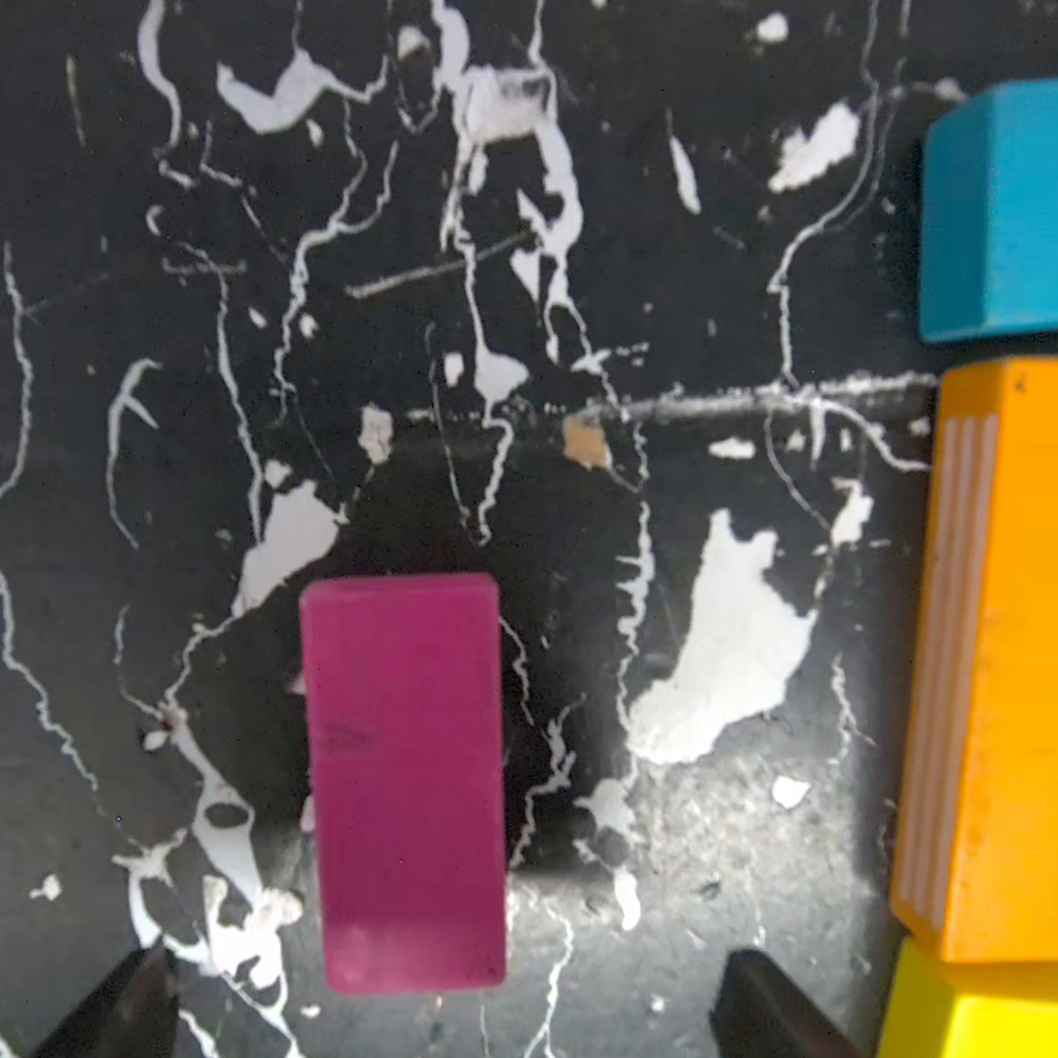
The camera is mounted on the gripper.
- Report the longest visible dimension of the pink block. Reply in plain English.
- 6.1 centimeters, roughly.
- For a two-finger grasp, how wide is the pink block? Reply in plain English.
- I'd put it at 2.8 centimeters.
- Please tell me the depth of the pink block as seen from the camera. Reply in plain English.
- It's roughly 10.4 centimeters from the lens.
